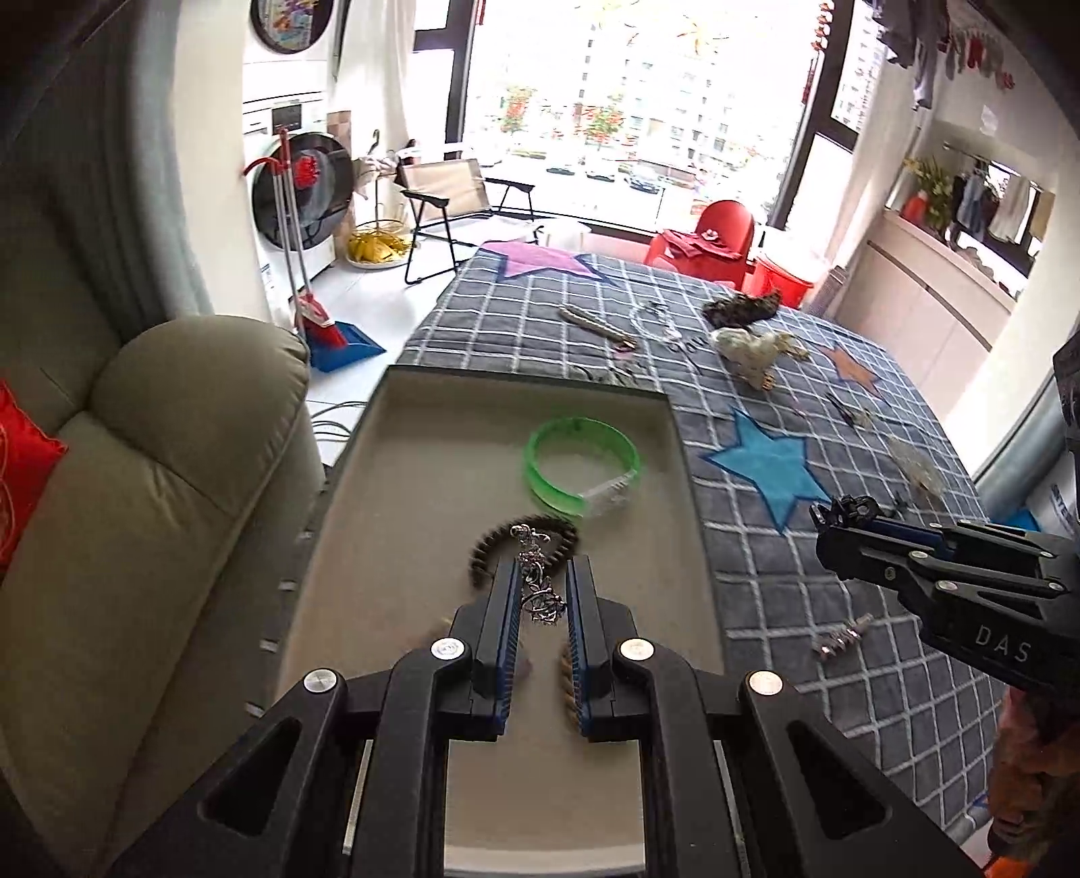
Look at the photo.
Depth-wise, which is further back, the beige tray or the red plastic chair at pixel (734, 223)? the red plastic chair
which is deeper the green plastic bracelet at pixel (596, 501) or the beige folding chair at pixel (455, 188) the beige folding chair
